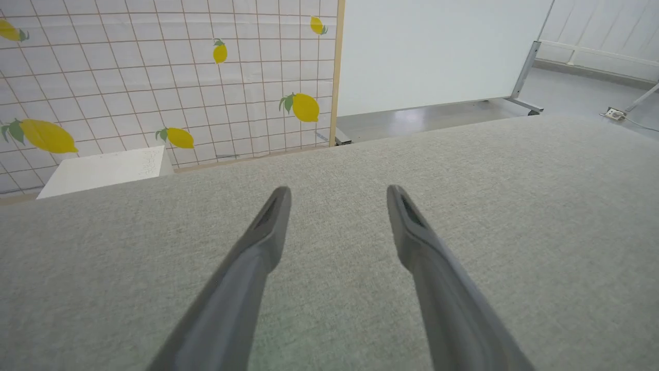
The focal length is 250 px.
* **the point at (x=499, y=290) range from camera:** 12.5 cm
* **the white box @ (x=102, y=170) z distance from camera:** 54.9 cm
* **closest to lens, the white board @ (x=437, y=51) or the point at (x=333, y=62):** The point at (x=333, y=62)
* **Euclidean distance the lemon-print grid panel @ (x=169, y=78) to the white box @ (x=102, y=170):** 25.4 cm
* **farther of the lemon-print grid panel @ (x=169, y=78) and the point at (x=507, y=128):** The lemon-print grid panel @ (x=169, y=78)
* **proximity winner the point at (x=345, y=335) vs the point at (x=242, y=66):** The point at (x=345, y=335)
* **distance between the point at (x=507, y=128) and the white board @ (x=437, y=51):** 86.2 cm
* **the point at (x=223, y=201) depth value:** 17.5 cm
